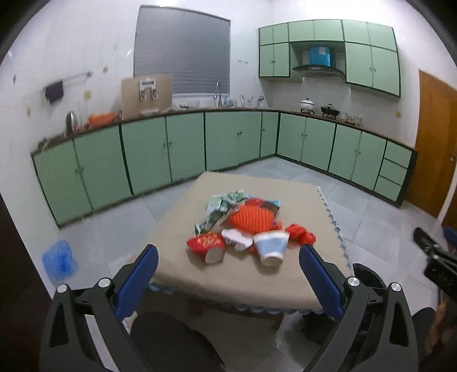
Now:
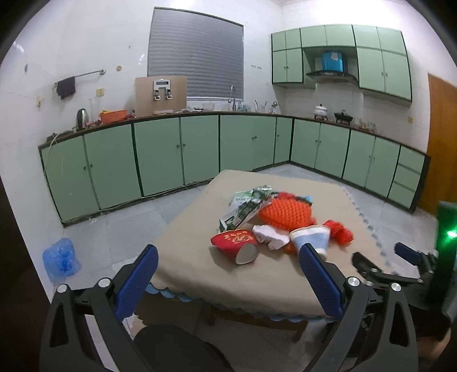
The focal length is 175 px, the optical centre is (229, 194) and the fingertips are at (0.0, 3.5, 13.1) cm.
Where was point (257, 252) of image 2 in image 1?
[223, 254]
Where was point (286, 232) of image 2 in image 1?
[251, 235]
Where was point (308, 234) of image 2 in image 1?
[268, 238]
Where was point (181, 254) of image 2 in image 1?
[163, 254]
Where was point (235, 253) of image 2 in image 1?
[204, 255]
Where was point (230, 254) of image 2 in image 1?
[201, 255]
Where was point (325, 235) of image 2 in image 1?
[283, 240]
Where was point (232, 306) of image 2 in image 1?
[205, 297]
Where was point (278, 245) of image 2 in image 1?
[242, 248]
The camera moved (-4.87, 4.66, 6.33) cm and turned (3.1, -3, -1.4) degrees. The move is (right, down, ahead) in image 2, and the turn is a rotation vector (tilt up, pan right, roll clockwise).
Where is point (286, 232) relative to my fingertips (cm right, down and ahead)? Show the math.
Match in image 1: (251, 235)
Lens distortion: too large to triangulate
Depth ≈ 35.9 cm
Right of the camera ≈ 12.5 cm
Down from the camera ≈ 8.1 cm
From the fingertips = (right, down, depth) - fingertips = (12.5, 8.1, 35.9) - (0.0, 3.5, 13.1) = (12.5, 4.6, 22.8) cm
If I closed now, would that point be between the fingertips? no
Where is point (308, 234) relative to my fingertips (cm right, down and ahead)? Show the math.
Match in image 1: (268, 238)
Lens distortion: too large to triangulate
Depth ≈ 30.8 cm
Right of the camera ≈ 15.3 cm
Down from the camera ≈ 7.7 cm
From the fingertips = (right, down, depth) - fingertips = (15.3, 7.7, 30.8) - (0.0, 3.5, 13.1) = (15.3, 4.2, 17.7) cm
If I closed now, would that point be between the fingertips? no
